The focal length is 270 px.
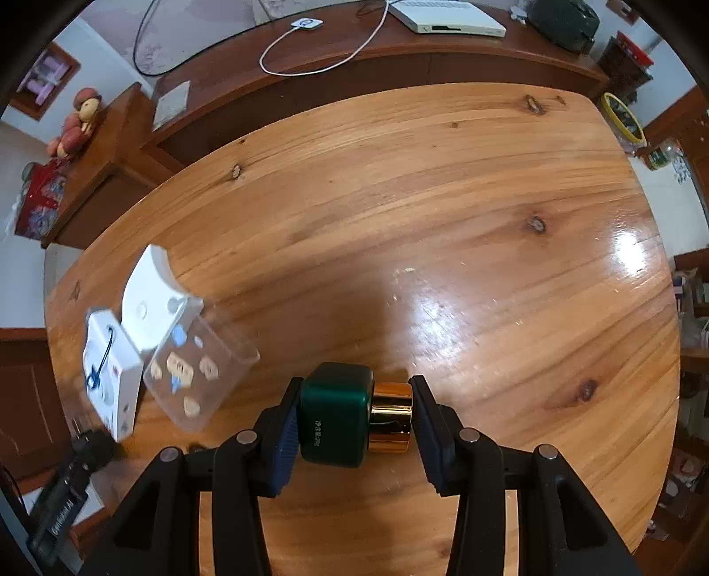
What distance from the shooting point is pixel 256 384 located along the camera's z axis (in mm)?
140

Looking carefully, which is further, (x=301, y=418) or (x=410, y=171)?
(x=410, y=171)

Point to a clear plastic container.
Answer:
(200, 372)

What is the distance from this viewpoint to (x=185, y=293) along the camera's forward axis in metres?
0.13

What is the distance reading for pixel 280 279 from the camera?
140 millimetres

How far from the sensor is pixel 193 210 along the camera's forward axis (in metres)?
0.14

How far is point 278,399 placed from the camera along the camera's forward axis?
13.9cm

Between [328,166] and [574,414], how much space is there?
21.8 cm

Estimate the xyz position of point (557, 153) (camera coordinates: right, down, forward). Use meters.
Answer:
(0.143, -0.115, 0.133)

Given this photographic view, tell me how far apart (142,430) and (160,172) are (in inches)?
31.80

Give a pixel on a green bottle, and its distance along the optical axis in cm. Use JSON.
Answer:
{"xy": [334, 412], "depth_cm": 9.4}

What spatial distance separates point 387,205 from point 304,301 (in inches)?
2.64

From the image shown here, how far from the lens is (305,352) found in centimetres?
13.9

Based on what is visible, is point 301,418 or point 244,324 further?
point 244,324

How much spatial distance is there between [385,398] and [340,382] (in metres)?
0.02

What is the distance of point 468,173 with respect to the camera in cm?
13.6

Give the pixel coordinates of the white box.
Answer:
[111,377]

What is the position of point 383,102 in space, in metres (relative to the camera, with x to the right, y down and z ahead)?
(0.016, -0.138, 0.140)

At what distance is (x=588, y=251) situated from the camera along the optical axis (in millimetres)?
130
